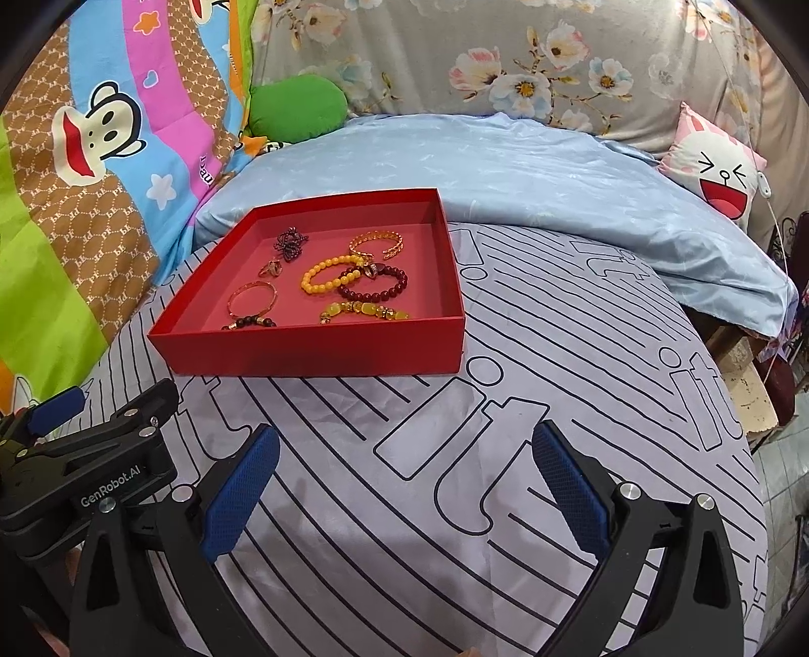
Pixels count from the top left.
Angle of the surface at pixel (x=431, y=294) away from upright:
86°
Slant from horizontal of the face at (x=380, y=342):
87°
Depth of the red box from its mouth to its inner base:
48 millimeters
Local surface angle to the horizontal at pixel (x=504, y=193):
3°
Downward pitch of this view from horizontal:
44°
